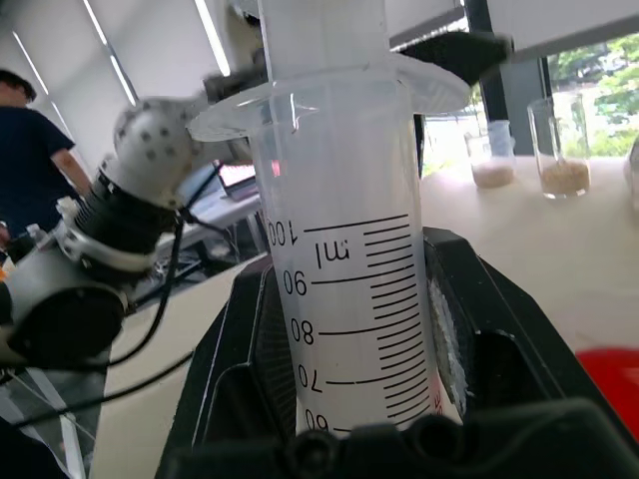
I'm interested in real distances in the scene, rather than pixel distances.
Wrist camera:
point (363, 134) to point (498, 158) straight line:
597 millimeters
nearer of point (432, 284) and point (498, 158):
Point (432, 284)
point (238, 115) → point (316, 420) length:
67 millimeters
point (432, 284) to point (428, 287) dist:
3 millimeters
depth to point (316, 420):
84 millimeters
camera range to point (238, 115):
82 millimeters
